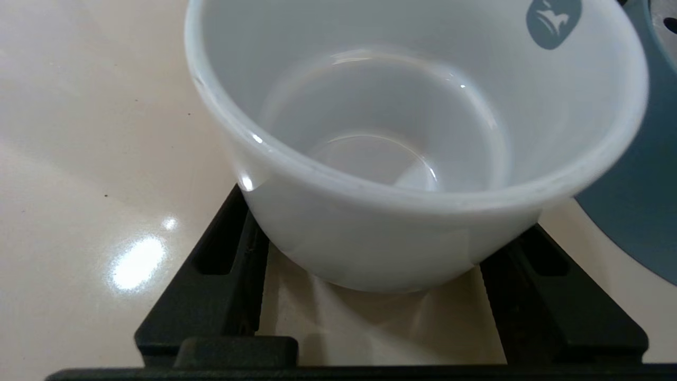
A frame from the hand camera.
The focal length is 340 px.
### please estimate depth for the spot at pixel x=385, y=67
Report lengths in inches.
About 5.4 in.

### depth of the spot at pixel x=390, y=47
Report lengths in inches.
About 5.1 in.

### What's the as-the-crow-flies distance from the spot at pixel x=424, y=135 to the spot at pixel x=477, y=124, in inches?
About 0.9 in.

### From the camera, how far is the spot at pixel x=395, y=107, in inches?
About 5.7 in.

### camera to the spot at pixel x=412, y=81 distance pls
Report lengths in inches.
About 5.4 in.

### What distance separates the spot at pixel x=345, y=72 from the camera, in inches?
About 5.3 in.

